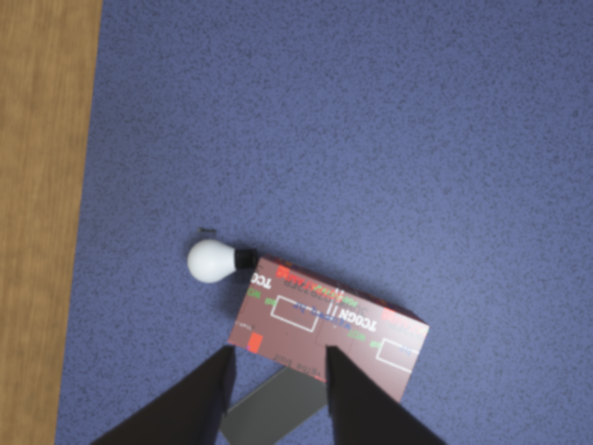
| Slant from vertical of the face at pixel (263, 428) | 90 degrees |
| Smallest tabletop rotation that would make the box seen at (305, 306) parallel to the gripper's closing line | 22 degrees |
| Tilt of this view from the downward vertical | 2 degrees |
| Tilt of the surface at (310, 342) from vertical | 90 degrees |
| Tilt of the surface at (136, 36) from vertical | 90 degrees |
